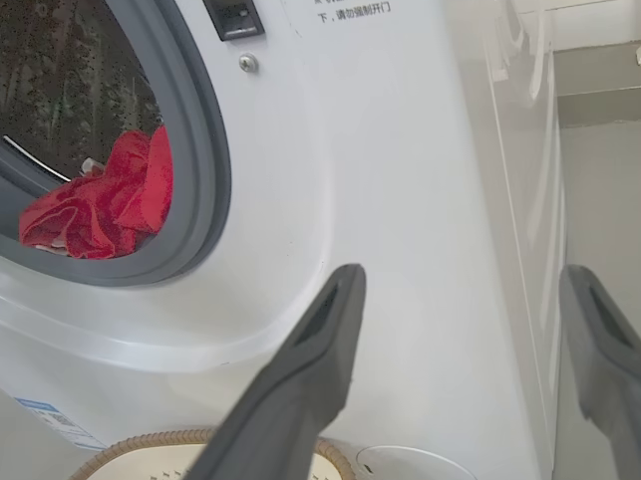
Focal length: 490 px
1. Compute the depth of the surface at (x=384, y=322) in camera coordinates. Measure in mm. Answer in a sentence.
The surface at (x=384, y=322) sits 270 millimeters from the camera.
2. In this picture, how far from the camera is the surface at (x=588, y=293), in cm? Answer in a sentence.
From the lens, the surface at (x=588, y=293) is about 7.7 centimeters away.
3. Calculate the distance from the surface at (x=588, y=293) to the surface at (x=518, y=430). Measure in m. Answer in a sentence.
The distance from the surface at (x=588, y=293) to the surface at (x=518, y=430) is 0.254 meters.
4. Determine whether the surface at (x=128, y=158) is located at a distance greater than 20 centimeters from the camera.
Yes.
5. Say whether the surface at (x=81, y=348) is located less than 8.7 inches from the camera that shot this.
No.
